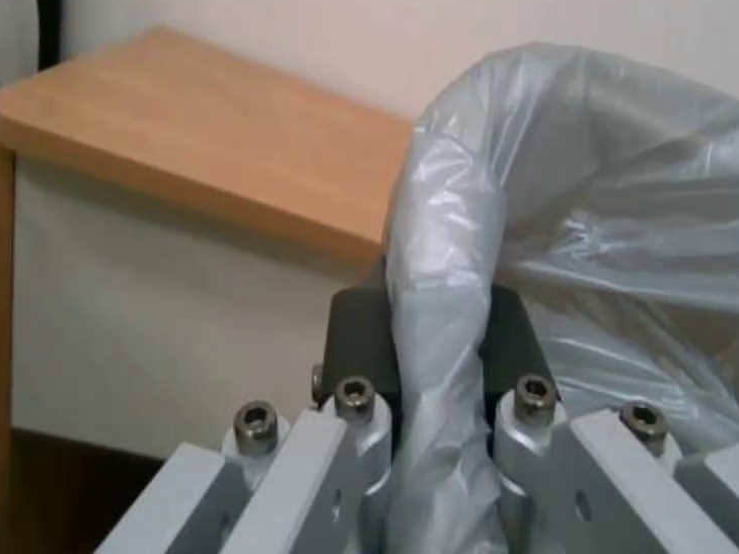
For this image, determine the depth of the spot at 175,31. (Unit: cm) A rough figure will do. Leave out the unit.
51
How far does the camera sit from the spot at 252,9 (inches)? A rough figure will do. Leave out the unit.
21
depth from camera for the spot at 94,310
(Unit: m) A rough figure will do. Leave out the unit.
0.28
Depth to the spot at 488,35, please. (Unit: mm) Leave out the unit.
574
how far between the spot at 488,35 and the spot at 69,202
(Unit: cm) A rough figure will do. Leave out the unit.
47
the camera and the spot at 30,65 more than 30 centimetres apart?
Yes.
